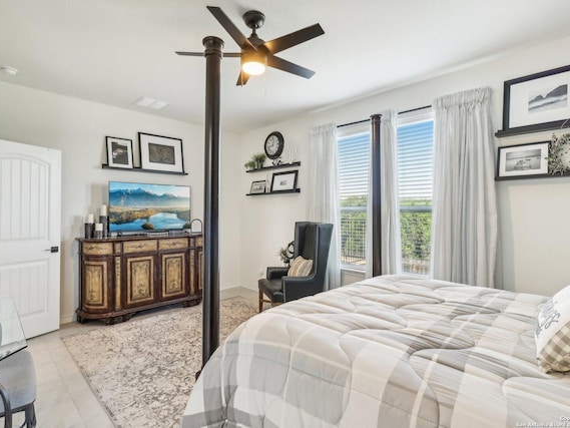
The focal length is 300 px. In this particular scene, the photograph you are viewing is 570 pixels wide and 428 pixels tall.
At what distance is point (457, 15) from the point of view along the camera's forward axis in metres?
2.12

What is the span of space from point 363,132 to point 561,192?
2.00m

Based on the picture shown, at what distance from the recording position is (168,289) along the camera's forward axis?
4.02m

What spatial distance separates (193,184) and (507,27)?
413cm

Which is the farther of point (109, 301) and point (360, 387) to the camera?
point (109, 301)

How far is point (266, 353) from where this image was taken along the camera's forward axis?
1271 millimetres

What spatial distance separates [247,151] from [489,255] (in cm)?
391

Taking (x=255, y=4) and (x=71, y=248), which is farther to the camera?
(x=71, y=248)

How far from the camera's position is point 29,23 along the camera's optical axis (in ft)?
7.18

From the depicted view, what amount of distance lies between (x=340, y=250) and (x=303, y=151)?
5.00 ft

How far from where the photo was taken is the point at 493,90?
8.99 feet

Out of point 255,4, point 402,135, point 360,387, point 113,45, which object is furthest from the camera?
point 402,135

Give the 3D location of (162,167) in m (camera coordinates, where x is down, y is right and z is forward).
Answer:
(-0.68, -1.81, 4.41)

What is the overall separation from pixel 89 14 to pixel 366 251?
3.33m

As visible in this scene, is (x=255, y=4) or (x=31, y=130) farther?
(x=31, y=130)

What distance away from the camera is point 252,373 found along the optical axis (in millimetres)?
1275

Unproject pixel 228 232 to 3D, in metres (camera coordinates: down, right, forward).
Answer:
(0.32, -1.00, 5.34)

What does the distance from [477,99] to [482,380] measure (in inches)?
105

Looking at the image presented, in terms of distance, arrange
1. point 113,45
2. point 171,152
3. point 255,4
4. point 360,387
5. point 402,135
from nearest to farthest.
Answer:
point 360,387 < point 255,4 < point 113,45 < point 402,135 < point 171,152

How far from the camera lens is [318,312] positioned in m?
1.56

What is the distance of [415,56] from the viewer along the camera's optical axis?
268 cm

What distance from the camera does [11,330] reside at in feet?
5.16

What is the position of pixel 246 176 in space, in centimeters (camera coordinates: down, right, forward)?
(-66, -68, 533)
